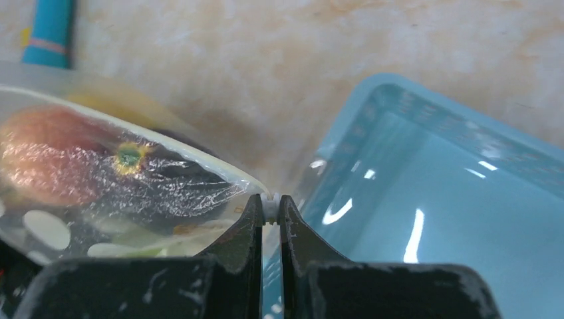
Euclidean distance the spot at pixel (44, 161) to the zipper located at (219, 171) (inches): 4
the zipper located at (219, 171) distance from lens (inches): 6
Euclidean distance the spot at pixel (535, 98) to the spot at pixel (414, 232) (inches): 5
